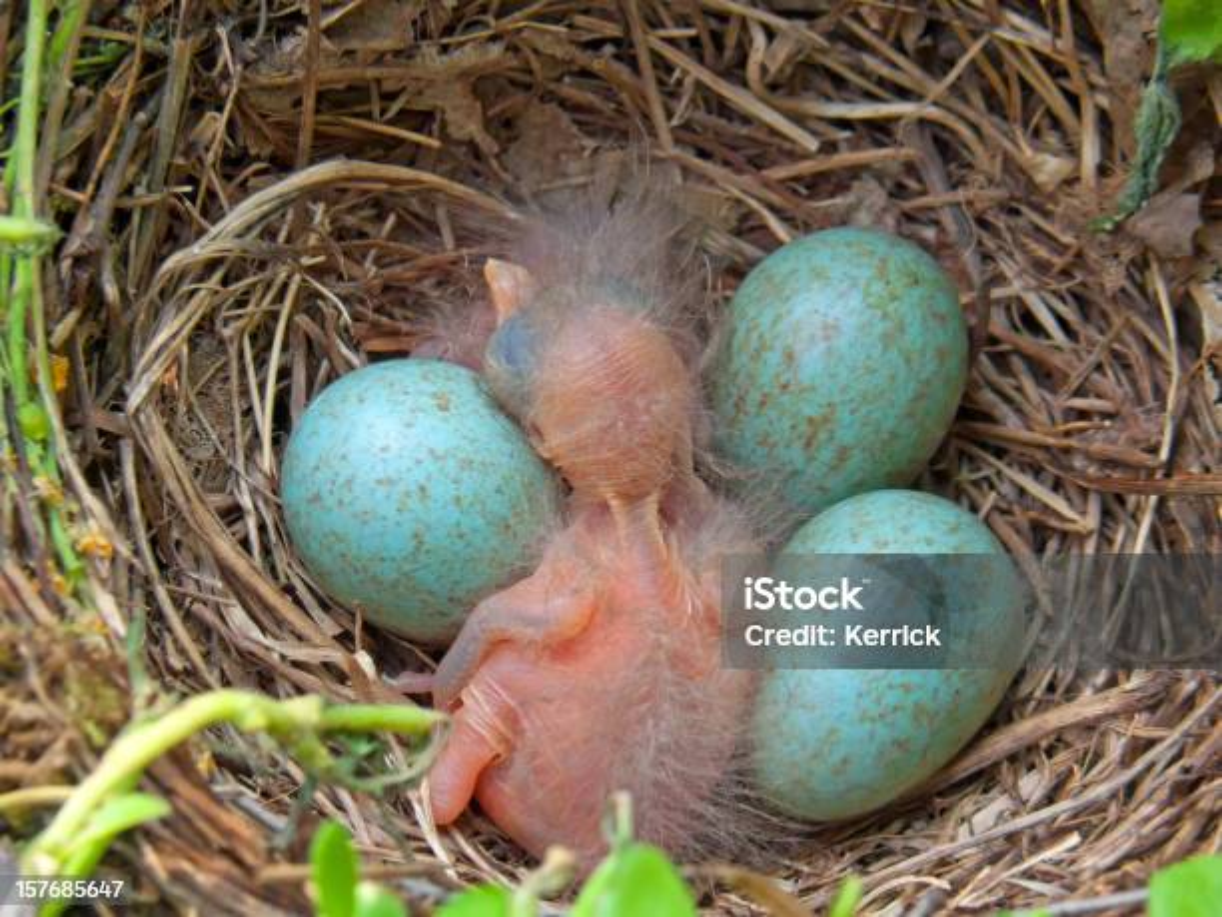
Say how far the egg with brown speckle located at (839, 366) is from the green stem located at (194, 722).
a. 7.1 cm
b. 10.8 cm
a. 7.1 cm
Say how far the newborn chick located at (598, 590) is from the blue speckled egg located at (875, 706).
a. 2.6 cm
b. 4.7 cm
a. 2.6 cm
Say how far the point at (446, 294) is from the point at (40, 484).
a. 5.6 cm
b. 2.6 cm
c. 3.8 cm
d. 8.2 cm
a. 5.6 cm
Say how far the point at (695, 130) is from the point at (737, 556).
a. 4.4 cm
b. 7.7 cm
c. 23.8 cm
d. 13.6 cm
a. 4.4 cm
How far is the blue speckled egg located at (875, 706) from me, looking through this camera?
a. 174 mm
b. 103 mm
a. 174 mm
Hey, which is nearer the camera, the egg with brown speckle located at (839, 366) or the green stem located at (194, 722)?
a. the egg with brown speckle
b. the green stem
b. the green stem
